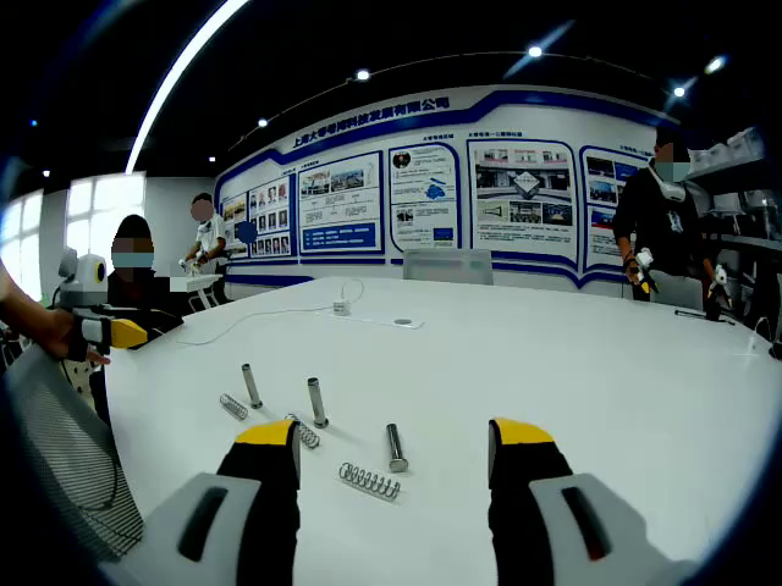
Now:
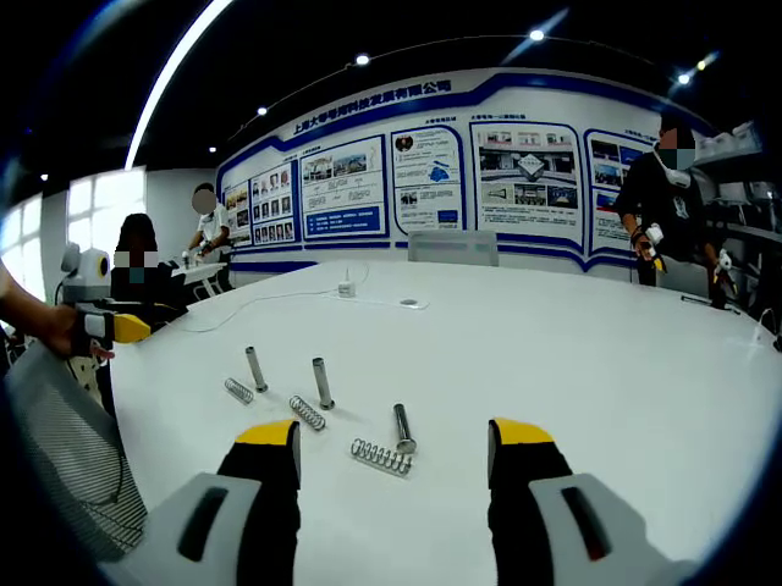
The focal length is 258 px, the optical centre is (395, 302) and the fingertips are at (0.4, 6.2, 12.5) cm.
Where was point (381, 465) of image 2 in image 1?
[369, 489]
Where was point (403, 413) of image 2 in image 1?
[395, 433]
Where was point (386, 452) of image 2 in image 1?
[374, 476]
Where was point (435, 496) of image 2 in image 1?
[427, 514]
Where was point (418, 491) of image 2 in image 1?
[411, 510]
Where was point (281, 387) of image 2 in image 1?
[275, 406]
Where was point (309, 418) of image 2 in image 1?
[304, 435]
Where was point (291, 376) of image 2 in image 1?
[286, 395]
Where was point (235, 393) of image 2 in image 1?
[229, 409]
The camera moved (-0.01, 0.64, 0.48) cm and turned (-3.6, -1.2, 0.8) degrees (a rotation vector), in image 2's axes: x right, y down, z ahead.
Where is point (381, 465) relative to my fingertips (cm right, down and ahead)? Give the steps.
In image 1: (369, 489)
Lens distortion: too large to triangulate
Depth: about 18.1 cm
Right of the camera: about -1.1 cm
Down from the camera: about 13.4 cm
Offset = (right, down, depth) - fingertips = (-1.1, 13.4, 18.1) - (0.4, 6.2, 12.5) = (-1.5, 7.2, 5.6) cm
Would closing now pinch that exact spot? no
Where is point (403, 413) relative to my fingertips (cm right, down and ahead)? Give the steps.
In image 1: (395, 433)
Lens distortion: small
Corrected for the turn = (395, 433) rotated by (3.6, 1.2, -0.8) degrees = (402, 413)
Parallax in x = 402 - 403 = -1 px, too small to triangulate
Depth: about 22.8 cm
Right of the camera: about 0.7 cm
Down from the camera: about 10.5 cm
Offset = (right, down, depth) - fingertips = (0.7, 10.5, 22.8) - (0.4, 6.2, 12.5) = (0.3, 4.3, 10.3) cm
Would closing now pinch that exact spot? no
